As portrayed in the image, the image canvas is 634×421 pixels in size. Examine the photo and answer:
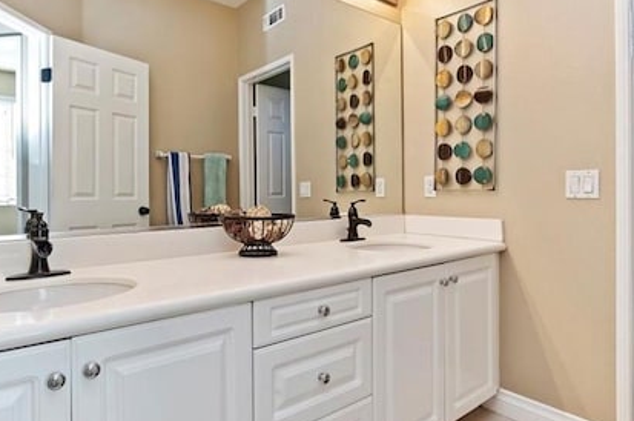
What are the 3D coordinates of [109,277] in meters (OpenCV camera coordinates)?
(-0.58, 0.19, 1.18)

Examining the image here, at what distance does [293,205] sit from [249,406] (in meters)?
1.01

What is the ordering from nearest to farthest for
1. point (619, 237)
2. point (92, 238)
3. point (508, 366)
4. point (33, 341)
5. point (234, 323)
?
point (33, 341) < point (234, 323) < point (92, 238) < point (619, 237) < point (508, 366)

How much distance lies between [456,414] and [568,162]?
110 cm

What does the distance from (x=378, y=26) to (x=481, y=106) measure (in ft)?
2.33

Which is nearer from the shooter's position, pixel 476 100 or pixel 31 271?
pixel 31 271

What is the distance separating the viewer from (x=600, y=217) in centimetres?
171

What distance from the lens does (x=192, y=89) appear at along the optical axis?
1609 mm

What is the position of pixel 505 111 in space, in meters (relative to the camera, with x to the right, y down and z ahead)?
(0.84, -0.45, 1.97)

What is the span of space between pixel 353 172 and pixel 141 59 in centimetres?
114

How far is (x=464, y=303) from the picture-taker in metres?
1.78

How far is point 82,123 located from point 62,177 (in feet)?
0.62

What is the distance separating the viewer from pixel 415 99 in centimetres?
232

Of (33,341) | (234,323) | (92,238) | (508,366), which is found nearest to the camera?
(33,341)

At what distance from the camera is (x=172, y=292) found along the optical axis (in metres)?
0.99

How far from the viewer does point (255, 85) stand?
1.78 meters

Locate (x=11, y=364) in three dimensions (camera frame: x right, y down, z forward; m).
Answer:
(-0.55, 0.28, 0.74)

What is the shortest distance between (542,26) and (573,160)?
58cm

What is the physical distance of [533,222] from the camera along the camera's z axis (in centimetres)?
190

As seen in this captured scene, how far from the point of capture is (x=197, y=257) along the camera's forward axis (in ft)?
5.03

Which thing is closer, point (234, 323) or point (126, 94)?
point (234, 323)

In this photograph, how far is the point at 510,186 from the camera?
1.97m
